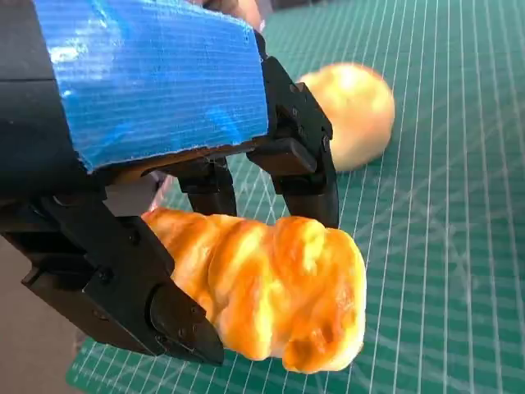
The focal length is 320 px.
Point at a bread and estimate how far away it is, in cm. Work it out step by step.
Position in the image: (354, 98)
Edge pixels: (336, 64), (374, 158)
Size in the image = √((374 - 336)² + (158 - 64)²) = 101 px
Actual size ≈ 6.6 cm
Depth = focal length · actual size / size in the image = 320 · 6.6 / 101 = 20.9 cm
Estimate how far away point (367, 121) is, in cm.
19.3
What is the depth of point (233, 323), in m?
0.109
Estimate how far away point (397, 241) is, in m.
0.177
